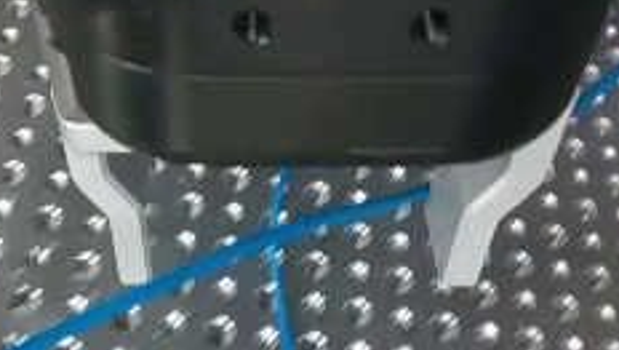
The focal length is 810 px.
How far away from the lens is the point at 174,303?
0.771 feet

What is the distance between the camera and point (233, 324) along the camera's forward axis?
23.5cm

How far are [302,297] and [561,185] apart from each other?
0.115m

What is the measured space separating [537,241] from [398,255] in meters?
0.053

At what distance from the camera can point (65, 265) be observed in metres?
0.232

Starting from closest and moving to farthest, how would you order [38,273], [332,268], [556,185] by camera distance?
[38,273]
[332,268]
[556,185]

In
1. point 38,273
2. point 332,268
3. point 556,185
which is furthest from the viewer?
point 556,185

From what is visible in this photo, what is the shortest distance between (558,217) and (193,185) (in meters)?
0.131

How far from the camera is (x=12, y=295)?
22.1 cm

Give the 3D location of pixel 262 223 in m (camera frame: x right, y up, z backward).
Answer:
(-0.015, -0.015, -0.261)

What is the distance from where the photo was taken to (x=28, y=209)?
240mm

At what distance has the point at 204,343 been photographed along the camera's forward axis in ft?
0.755

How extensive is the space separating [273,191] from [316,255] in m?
0.027

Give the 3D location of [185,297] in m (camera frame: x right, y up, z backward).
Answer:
(-0.037, -0.036, -0.237)

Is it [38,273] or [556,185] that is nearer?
[38,273]

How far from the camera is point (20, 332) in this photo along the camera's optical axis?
0.217 m

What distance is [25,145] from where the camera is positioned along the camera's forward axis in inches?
9.98

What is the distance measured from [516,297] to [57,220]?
15.0 centimetres

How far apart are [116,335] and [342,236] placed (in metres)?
0.082

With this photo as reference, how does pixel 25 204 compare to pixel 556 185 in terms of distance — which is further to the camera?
pixel 556 185

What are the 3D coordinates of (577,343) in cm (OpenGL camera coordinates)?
(8.6, -5.4, -26.7)

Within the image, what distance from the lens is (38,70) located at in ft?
0.887
